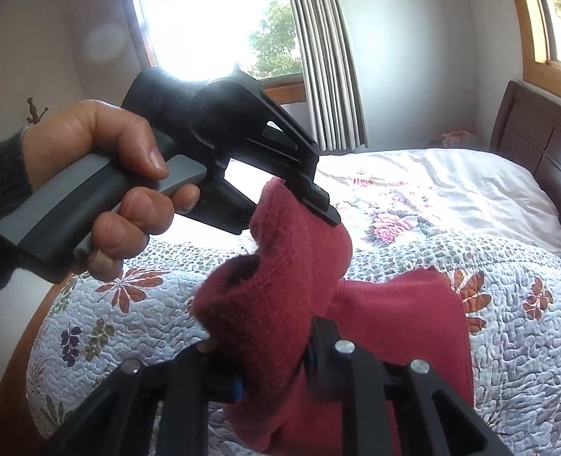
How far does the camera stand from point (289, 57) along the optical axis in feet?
5.106

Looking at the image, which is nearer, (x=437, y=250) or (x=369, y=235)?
(x=437, y=250)

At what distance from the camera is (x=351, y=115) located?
4.811 feet

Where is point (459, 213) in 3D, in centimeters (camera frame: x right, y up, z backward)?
(56.4, 5.2, -64.0)

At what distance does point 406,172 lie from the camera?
2.925 feet

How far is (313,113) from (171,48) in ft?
4.624

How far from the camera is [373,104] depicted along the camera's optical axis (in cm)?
145.7

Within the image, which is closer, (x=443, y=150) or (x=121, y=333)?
(x=121, y=333)

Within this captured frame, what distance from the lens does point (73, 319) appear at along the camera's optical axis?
1.139ft

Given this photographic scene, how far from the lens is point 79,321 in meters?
0.344

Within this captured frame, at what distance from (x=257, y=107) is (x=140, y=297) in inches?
16.02

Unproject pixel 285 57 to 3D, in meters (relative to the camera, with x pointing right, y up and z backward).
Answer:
(0.047, 1.284, -1.562)

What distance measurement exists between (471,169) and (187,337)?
1.072 m

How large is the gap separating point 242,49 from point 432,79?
1.411 meters

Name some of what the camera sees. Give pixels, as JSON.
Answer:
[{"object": "dark red fuzzy knit garment", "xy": [274, 298]}, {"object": "dark wooden headboard", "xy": [551, 143]}, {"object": "smoother ribbed cuff", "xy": [362, 289]}]

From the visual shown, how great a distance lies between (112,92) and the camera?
1.805 m

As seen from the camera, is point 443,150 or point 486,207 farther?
point 443,150

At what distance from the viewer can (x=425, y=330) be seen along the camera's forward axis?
24.1cm
